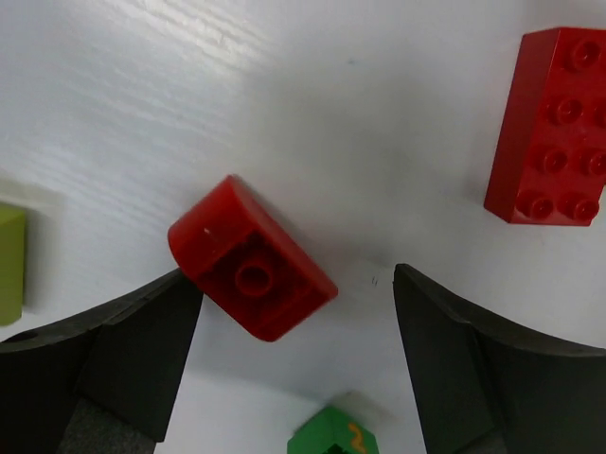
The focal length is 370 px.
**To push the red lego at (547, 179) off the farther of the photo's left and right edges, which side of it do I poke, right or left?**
right

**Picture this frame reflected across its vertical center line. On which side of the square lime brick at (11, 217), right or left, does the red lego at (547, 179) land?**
left

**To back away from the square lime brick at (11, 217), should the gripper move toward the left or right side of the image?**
right

